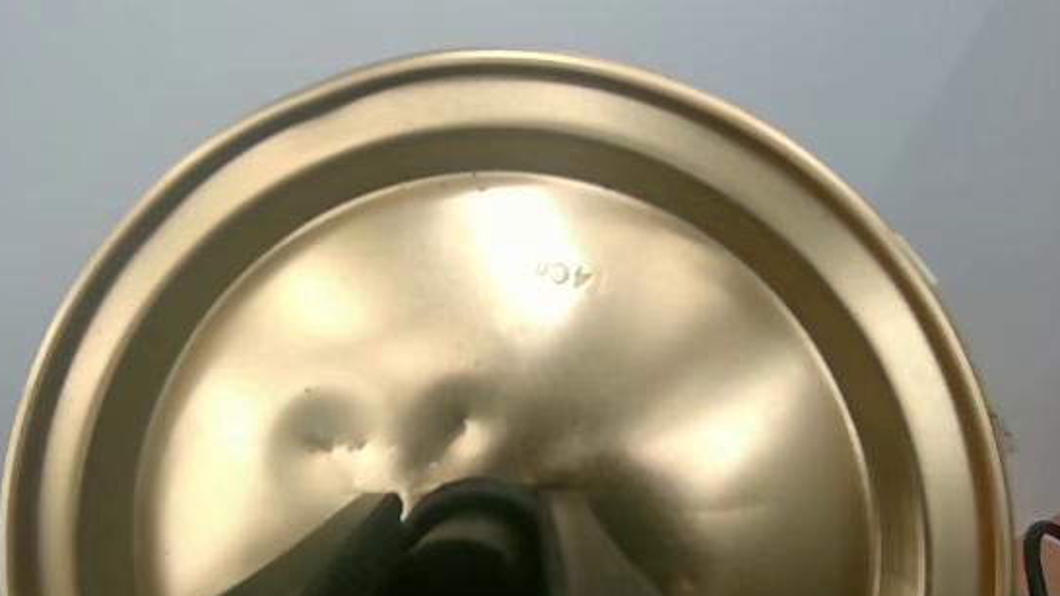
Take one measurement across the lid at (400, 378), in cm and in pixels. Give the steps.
Actual size ≈ 16.6 cm
Endpoints: (53, 330), (999, 463)
Apparent size = sqrt((999 - 53)^2 + (463 - 330)^2) = 955 px
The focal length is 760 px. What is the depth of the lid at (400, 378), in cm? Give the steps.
Distance from the camera = focal length * actual size / apparent size = 760 * 16.6 / 955 = 13.2 cm
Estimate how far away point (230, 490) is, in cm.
14.3
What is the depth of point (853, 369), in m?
0.13
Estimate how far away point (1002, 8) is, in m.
0.50
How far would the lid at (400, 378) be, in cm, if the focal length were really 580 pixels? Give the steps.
Distance from the camera = focal length * actual size / apparent size = 580 * 16.6 / 955 = 10.1 cm
